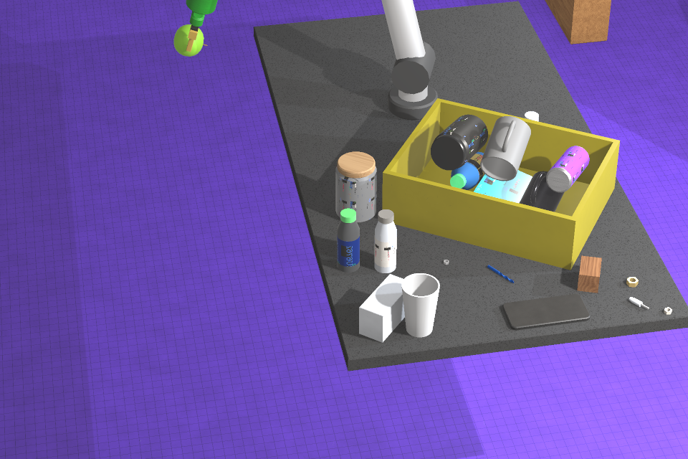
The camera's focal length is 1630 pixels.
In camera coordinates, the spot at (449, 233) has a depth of 10.7 feet.
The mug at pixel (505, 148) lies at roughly 10.7 feet from the camera.
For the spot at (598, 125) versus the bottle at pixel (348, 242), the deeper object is the spot at (598, 125).
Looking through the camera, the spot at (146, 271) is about 14.0 feet away.
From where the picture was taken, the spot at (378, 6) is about 17.7 feet away.
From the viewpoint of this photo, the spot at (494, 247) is 10.6 feet away.
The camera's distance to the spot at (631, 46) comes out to 17.0 feet.
